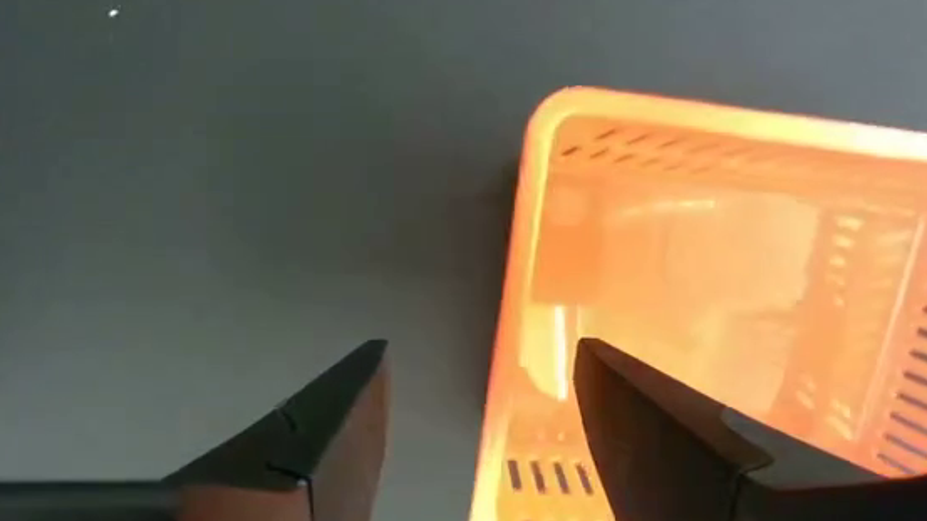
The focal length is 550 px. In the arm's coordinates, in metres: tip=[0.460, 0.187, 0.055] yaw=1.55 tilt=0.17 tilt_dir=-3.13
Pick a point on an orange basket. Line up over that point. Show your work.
Orange basket: at (751, 243)
Where the gripper would land: (481, 307)
Error right in the picture ≈ 0.081 m
Error up in the picture ≈ 0.020 m
Picture right, in the arm's axes = (cos(yaw), sin(yaw)) = (cos(1.55), sin(1.55)) = (0.021, 1.000)
Picture up, in the arm's axes = (-sin(yaw), cos(yaw)) = (-1.000, 0.021)
Move = error right × picture right + error up × picture up = 0.081 × (0.021, 1.000) + 0.020 × (-1.000, 0.021) = (-0.018, 0.081) m
New position = tip + move = (0.460, 0.187) + (-0.018, 0.081) = (0.442, 0.268) m
Length of the move = √((-0.018)² + 0.081²) = 0.083 m
Lined up to begin with (within 0.02 m)? 0.083 ≥ 0.02, so no
